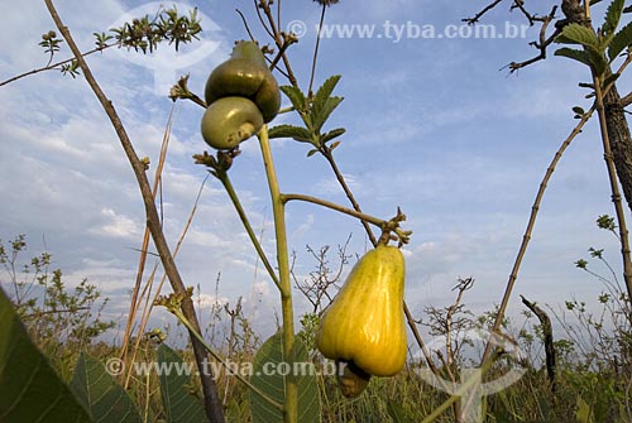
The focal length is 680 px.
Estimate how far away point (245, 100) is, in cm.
33.8
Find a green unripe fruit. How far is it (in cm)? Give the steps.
Location: (245, 80)
Opposite edges: (220, 65), (279, 101)
Apparent span = √((279 − 220)² + (101 − 65)²) = 69 px
Real span ≈ 3.5 cm
Depth = focal length × real span ÷ apparent span = 680 × 3.5 ÷ 69 = 34.5 cm
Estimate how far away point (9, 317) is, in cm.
24.4
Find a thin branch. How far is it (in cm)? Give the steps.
Location: (316, 49)
Opposite edges: (309, 96), (324, 3)
Apparent span = √((324 − 309)² + (96 − 3)²) = 94 px
Real span ≈ 8.6 cm
Depth = focal length × real span ÷ apparent span = 680 × 8.6 ÷ 94 = 62.2 cm
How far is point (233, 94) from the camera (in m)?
0.34
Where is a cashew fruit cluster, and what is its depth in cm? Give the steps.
Location: (367, 321)
Opposite edges: (350, 395), (384, 245)
Apparent span = √((384 − 350)² + (395 − 245)²) = 154 px
Real span ≈ 7.6 cm
Depth = focal length × real span ÷ apparent span = 680 × 7.6 ÷ 154 = 33.6 cm
